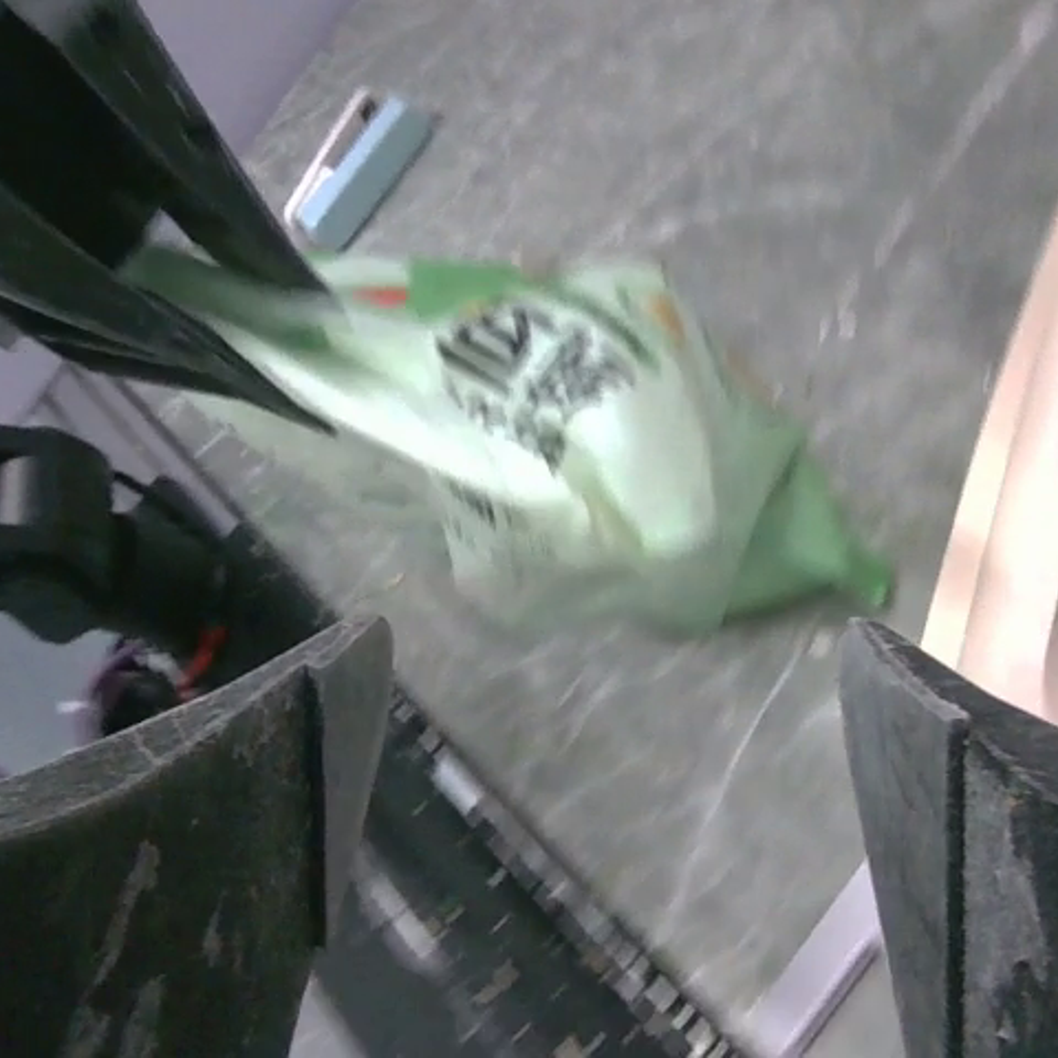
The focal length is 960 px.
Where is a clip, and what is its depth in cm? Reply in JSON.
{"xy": [378, 137], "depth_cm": 58.5}
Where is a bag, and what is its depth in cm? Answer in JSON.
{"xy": [618, 486], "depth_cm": 23.7}
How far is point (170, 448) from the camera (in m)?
0.615
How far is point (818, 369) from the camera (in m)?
0.418
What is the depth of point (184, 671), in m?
0.524
